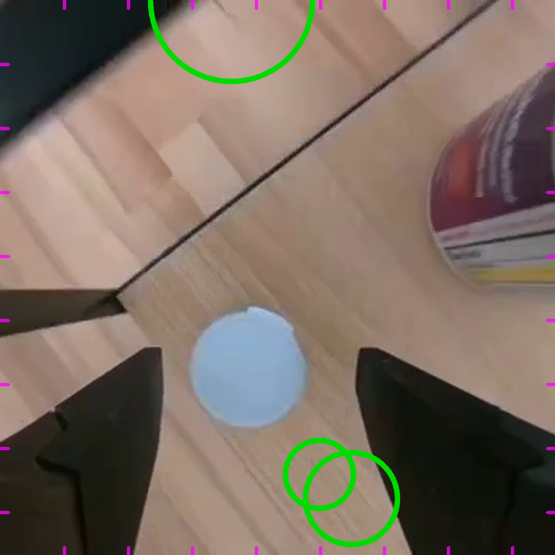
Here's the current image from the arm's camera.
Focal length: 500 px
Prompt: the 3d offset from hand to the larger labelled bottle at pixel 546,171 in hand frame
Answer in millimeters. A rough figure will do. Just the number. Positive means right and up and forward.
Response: [+55, +42, +4]

